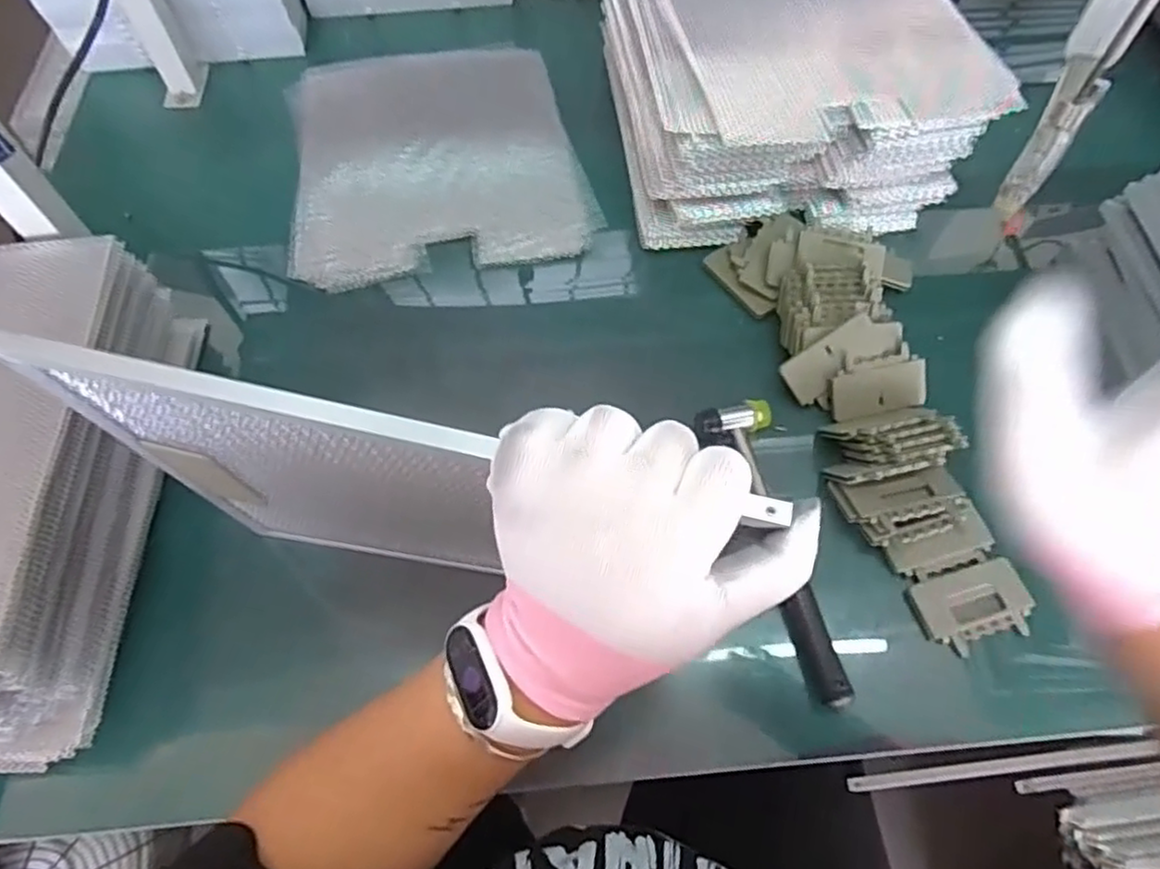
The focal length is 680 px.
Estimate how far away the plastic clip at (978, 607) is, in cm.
51.4
